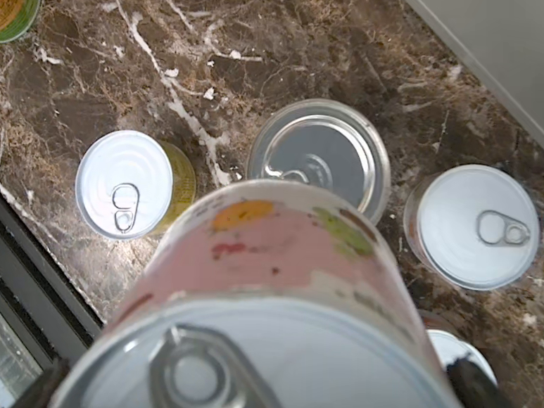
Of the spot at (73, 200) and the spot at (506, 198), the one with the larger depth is the spot at (73, 200).
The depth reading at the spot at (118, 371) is 8 centimeters.
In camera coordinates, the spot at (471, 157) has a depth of 38 centimeters.
